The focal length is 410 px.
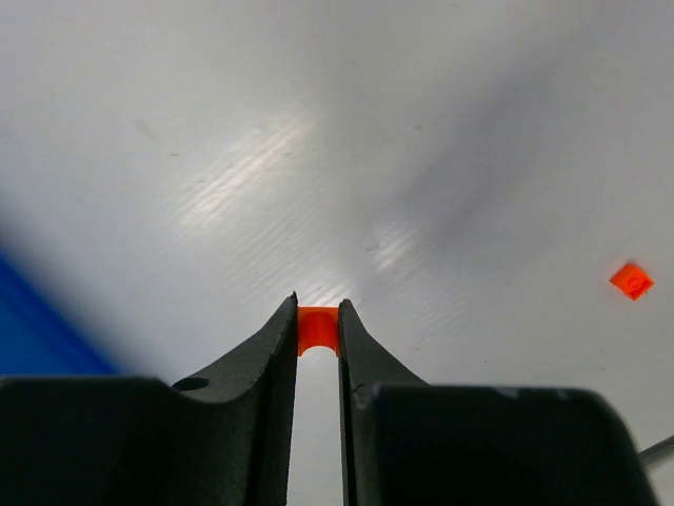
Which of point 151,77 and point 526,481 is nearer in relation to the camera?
point 526,481

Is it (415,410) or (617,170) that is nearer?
(415,410)

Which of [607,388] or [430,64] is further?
[607,388]

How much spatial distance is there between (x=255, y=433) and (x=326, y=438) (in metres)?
0.260

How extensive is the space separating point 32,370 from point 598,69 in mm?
365

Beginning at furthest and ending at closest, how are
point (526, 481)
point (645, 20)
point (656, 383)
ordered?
point (656, 383) → point (645, 20) → point (526, 481)

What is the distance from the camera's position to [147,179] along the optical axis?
25.4cm

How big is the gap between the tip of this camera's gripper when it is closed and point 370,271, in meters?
0.118

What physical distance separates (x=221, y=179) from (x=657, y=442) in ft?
1.149

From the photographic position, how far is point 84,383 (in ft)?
0.114

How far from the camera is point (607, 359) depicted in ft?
0.898

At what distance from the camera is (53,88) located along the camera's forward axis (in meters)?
0.241

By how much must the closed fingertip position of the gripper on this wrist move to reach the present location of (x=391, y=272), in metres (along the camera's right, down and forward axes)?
(0.041, -0.007, 0.114)

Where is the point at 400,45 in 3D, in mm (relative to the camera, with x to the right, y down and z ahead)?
(36, -116, 226)

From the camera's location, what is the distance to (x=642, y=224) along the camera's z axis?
0.247 metres

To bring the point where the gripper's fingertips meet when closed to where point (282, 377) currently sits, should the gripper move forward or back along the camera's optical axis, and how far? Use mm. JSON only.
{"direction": "back", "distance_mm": 54}

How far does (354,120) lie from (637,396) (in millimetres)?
267

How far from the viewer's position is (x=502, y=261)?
0.846ft

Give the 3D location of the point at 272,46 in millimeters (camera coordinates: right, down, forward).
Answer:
(-35, -117, 229)

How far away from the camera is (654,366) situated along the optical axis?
0.273 metres

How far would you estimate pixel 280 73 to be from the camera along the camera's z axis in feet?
0.764

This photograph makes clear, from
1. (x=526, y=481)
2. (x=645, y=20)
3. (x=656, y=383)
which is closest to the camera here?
(x=526, y=481)

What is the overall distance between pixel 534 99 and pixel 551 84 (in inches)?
0.45

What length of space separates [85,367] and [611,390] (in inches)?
14.00

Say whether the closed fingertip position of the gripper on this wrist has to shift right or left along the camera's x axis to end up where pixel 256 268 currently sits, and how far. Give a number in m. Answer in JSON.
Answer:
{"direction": "left", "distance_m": 0.045}

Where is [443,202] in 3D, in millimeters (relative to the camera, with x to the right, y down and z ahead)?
(66, -32, 249)

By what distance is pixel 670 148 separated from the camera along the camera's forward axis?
0.768 feet
